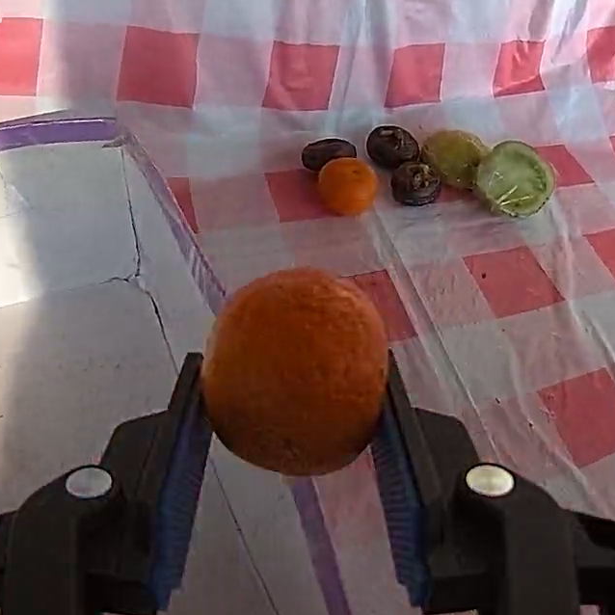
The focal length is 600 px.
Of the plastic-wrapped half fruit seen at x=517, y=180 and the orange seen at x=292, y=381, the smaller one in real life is the orange.
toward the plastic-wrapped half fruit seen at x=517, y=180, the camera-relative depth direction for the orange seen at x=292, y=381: farther
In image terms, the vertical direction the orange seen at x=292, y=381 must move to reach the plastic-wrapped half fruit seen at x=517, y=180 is up.
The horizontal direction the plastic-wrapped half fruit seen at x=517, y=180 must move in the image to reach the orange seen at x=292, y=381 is left.
